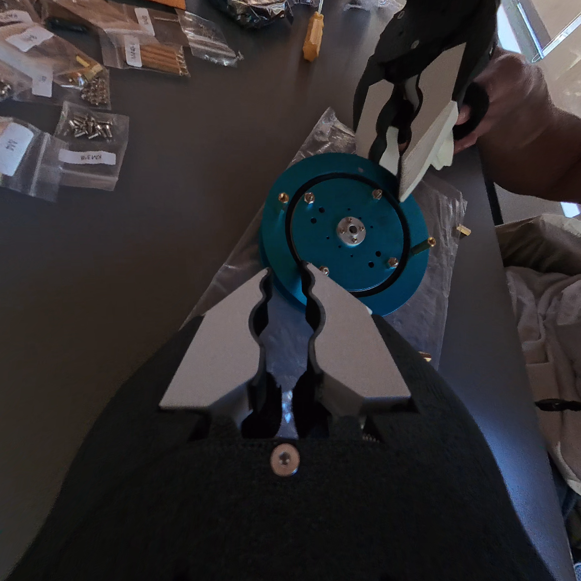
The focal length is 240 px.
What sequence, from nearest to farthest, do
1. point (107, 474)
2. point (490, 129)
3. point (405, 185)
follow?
point (107, 474)
point (405, 185)
point (490, 129)

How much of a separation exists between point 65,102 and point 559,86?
240.7cm

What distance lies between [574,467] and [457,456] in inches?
19.71

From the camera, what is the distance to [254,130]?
0.21 meters

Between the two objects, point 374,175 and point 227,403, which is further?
point 374,175

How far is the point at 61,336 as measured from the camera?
12.4cm

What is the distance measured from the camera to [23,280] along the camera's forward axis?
12.6 centimetres

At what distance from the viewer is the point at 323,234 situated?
0.16 metres

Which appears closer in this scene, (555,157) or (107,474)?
(107,474)

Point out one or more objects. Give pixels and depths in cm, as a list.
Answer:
- blue disc assembly [346,232]: 16.2 cm
- bench [188,220]: 16.5 cm

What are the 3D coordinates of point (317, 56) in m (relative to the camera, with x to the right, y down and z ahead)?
(0.031, -0.263, 0.274)

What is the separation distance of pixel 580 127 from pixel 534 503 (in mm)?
368

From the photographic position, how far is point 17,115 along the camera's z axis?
15.3cm

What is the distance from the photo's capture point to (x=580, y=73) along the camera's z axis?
1364 mm

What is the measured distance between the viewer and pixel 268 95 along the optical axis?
22.8 cm

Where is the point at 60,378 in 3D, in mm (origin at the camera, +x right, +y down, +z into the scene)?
(-111, 43, 118)

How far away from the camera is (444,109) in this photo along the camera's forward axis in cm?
15.6

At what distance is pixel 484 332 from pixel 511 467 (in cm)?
10.0
